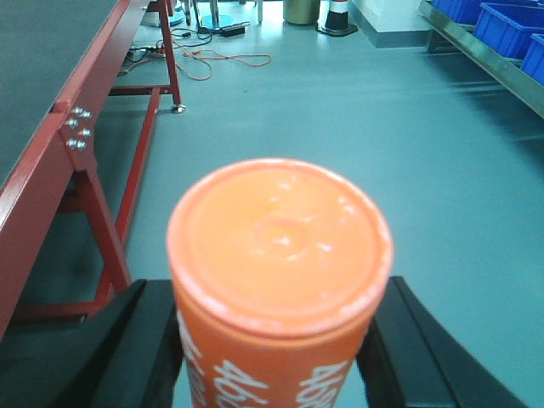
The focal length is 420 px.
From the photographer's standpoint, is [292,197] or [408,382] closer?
[408,382]

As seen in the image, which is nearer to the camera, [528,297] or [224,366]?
[224,366]

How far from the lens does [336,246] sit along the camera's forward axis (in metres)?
0.09

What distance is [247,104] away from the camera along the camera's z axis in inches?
91.72

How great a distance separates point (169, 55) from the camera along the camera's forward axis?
2.08 metres

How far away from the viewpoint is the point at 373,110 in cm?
228.7

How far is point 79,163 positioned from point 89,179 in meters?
0.11

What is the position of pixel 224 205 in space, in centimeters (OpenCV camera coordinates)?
(-0.9, 0.5, 9.8)

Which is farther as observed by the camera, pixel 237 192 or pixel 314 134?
pixel 314 134

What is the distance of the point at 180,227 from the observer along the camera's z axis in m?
0.09

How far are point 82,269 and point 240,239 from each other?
1522 mm

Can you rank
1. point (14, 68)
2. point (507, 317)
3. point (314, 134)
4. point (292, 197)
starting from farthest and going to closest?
1. point (314, 134)
2. point (507, 317)
3. point (14, 68)
4. point (292, 197)

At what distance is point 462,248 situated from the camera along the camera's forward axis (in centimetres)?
153.9

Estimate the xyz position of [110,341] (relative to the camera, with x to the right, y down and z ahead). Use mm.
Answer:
(-33, 33, 91)

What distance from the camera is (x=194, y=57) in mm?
2803

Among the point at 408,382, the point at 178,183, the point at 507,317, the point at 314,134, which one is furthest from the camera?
the point at 314,134

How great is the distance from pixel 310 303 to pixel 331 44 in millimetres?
3093

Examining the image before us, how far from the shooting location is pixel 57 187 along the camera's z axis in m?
0.70

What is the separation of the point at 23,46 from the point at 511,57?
6.551 feet

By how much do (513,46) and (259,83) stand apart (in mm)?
1299

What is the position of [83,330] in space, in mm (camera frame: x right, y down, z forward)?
(-39, 31, 92)

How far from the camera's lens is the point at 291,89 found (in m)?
2.46
